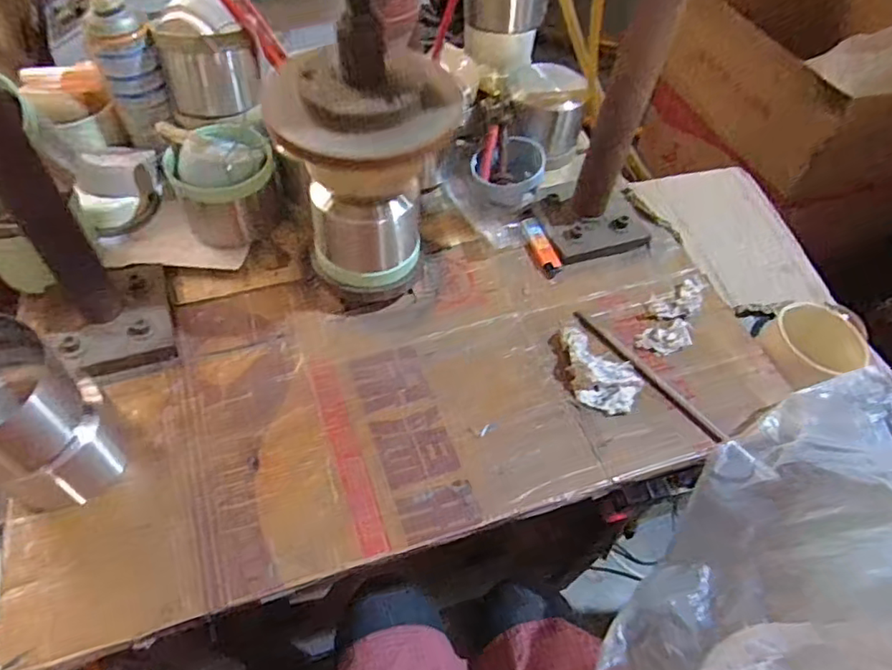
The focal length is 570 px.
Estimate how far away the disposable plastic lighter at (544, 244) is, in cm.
66.4
